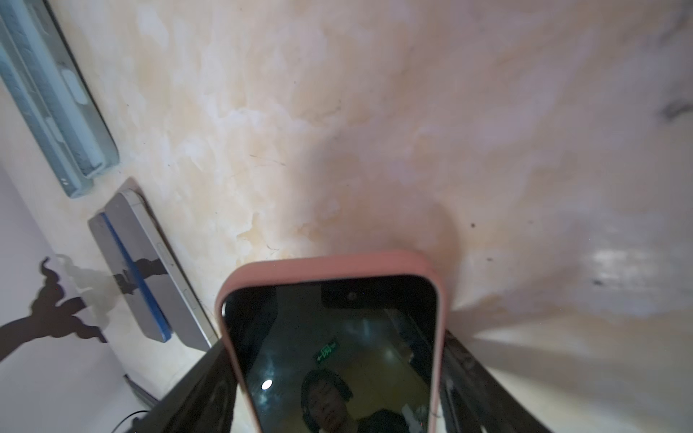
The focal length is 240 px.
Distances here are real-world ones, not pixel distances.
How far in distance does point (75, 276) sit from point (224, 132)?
620 mm

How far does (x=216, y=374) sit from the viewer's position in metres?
0.076

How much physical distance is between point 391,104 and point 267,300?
0.069m

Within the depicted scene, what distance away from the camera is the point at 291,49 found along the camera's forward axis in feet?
0.284

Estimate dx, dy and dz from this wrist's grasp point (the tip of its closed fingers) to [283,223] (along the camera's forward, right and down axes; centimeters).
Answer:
(2.6, -2.5, -4.2)

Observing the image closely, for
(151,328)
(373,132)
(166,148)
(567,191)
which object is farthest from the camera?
(151,328)

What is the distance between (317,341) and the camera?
0.082 m

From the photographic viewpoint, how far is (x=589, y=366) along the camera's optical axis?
7.2 cm

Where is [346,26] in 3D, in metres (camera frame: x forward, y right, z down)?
(0.075, 0.003, -0.052)

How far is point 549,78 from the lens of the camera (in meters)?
0.056

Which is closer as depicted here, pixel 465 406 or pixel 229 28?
pixel 465 406

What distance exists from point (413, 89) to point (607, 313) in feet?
0.257

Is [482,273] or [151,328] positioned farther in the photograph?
[151,328]

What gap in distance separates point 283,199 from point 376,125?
0.056 metres

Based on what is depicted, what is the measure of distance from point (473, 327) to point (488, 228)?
0.037 meters

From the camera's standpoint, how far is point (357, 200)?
9.4 centimetres

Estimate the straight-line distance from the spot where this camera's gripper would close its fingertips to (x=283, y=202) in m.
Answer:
0.061

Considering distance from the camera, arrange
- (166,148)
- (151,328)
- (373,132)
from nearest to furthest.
1. (373,132)
2. (166,148)
3. (151,328)

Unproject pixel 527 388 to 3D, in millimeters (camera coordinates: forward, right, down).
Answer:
(84, 66, 60)

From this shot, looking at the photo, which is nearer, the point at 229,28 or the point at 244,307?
the point at 244,307

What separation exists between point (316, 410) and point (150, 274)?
0.680ft

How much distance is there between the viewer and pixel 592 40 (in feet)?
0.168

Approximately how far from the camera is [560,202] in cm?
6.3

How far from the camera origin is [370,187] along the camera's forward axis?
0.089 m

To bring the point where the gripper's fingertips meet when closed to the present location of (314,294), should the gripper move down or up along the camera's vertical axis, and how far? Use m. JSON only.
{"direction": "up", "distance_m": 0.025}

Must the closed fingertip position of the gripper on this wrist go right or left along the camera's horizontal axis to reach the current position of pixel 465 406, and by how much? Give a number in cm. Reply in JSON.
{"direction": "right", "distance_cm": 4.2}

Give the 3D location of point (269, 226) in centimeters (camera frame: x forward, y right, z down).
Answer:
(12.6, -3.5, 1.0)
